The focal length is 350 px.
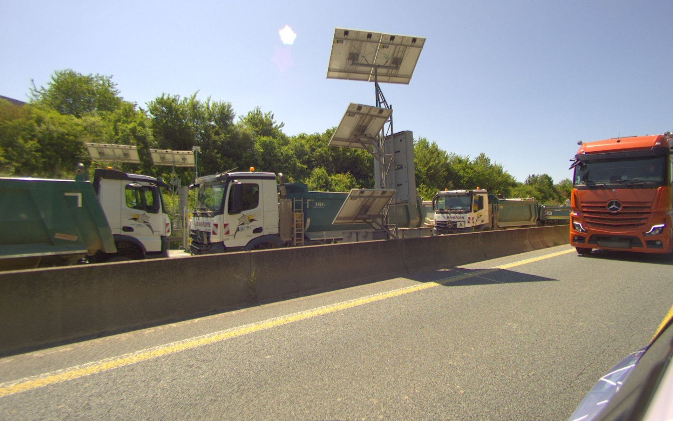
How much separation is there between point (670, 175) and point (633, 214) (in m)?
1.32

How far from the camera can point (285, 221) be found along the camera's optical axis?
410 inches

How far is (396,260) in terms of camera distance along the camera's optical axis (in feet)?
26.7

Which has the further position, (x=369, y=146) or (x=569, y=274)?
(x=369, y=146)

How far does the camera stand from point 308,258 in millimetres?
6538

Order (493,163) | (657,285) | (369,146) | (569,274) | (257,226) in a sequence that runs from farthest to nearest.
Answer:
(493,163)
(369,146)
(257,226)
(569,274)
(657,285)

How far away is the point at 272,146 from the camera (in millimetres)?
39552

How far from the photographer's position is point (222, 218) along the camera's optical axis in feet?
30.3

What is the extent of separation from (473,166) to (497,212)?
48806 millimetres

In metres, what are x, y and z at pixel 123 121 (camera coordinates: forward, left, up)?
(33.67, 20.19, 7.87)

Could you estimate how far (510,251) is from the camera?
1188cm

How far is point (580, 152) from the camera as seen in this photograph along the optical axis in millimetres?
11662

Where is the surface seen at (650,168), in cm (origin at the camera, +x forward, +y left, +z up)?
(1113, -1017, 116)

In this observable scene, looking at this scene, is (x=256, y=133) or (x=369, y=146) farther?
(x=256, y=133)

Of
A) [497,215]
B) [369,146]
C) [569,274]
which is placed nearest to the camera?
[569,274]

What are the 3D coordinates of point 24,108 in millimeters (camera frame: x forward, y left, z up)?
(28696, 25372, 7790)

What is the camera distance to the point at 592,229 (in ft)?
36.2

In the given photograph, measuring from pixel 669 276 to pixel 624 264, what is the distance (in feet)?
6.09

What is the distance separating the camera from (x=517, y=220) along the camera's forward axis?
820 inches

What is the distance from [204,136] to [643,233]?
3645 cm

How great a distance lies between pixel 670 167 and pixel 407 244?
8265 mm

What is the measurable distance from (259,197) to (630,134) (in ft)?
38.3
